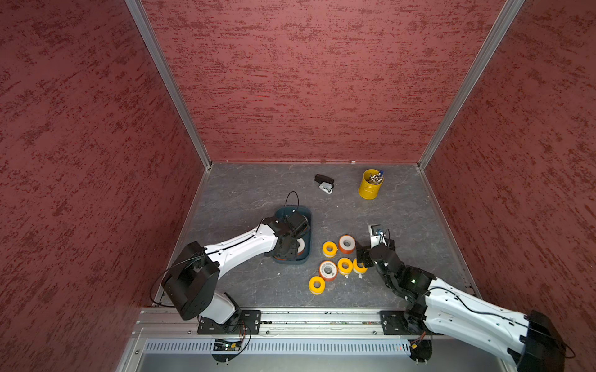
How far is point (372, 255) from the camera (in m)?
0.628
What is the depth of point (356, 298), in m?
0.808
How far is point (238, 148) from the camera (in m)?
1.201
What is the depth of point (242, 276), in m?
0.855
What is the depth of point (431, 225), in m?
1.004
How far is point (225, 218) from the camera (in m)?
1.015
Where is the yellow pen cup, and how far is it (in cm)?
(372, 179), 94.2 cm
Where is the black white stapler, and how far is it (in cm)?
(326, 185), 110.2 cm
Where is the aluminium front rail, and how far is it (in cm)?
(283, 325), 76.6 cm
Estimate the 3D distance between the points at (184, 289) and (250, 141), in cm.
83.3
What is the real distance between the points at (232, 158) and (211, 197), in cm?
27.1
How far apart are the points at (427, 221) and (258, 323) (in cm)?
81.2
